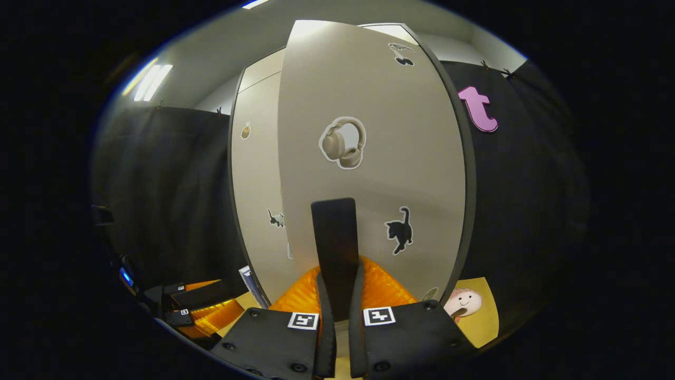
Question: So how far away from us is the spot at pixel column 412, row 269 in this picture? Answer in inches. Roughly is fine.
Answer: The camera is 6 in from the spot at pixel column 412, row 269.

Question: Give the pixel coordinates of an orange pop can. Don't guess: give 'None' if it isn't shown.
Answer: None

Question: I'd like to know the distance between the spot at pixel column 345, row 97 and the spot at pixel column 424, row 168. Answer in inches. Roughly is fine.
Answer: Estimated: 4 in.

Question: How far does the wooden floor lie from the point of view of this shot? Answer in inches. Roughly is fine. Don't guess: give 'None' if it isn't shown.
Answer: None

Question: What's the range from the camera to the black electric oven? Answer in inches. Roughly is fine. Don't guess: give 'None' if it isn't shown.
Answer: None

Question: How far from the camera would you say the headphone sticker is? Answer in inches. Roughly is fine. Don't guess: give 'None' if it isn't shown.
Answer: It's about 6 in away.

